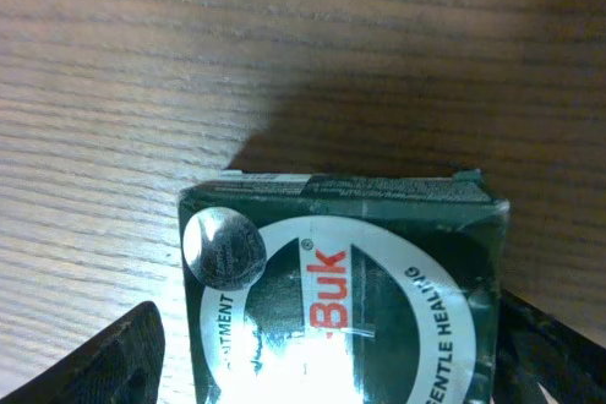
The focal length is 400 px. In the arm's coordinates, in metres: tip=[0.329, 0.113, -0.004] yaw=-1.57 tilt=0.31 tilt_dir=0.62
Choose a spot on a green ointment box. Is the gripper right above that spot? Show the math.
Green ointment box: at (356, 323)
Spot straight below the gripper: (305, 327)
Gap right in the image ≈ 0.013 m
Gap up in the image ≈ 0.011 m
Image right, in the arm's axes = (cos(yaw), sin(yaw)) = (cos(-1.57), sin(-1.57)) = (0.001, -1.000)
Image up, in the arm's axes = (-sin(yaw), cos(yaw)) = (1.000, 0.001)
Move = gap right × image right + gap up × image up = 0.013 × (0.001, -1.000) + 0.011 × (1.000, 0.001) = (0.011, -0.013) m
New position = tip + move = (0.329, 0.113) + (0.011, -0.013) = (0.340, 0.100) m
Distance to move = √(0.011² + (-0.013)²) = 0.017 m
Lined up (within 0.02 m)? 0.017 < 0.02, so yes
